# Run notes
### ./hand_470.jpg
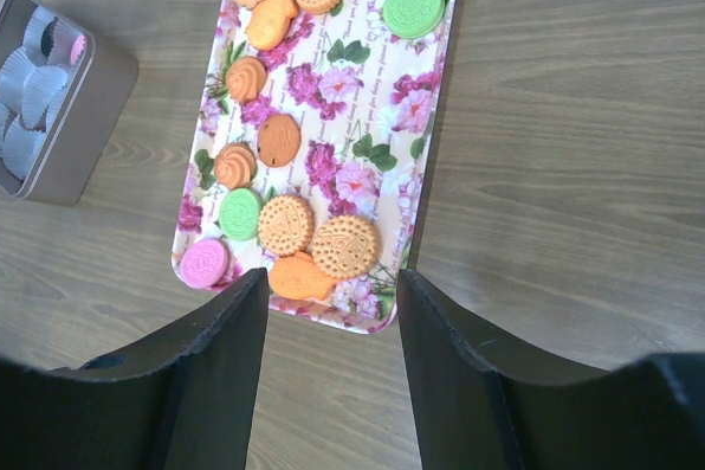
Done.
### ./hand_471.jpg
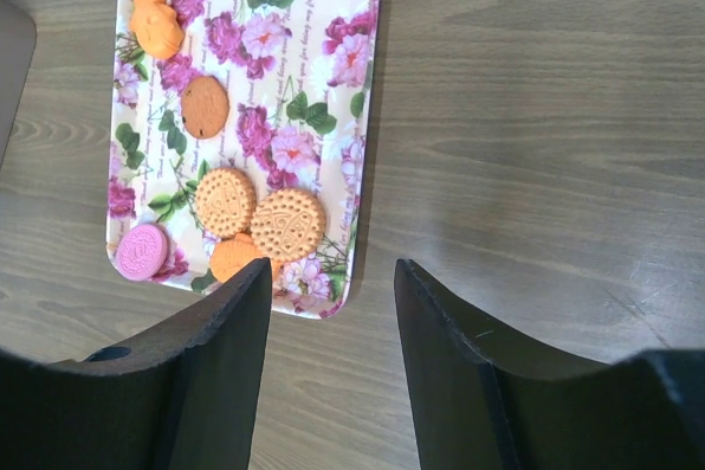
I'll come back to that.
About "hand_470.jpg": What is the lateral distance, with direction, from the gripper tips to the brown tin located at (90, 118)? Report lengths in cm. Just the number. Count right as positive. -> -24.9
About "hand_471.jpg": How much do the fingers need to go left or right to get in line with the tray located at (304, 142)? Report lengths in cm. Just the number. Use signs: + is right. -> -1.6
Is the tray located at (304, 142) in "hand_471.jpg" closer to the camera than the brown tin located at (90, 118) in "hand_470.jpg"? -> yep
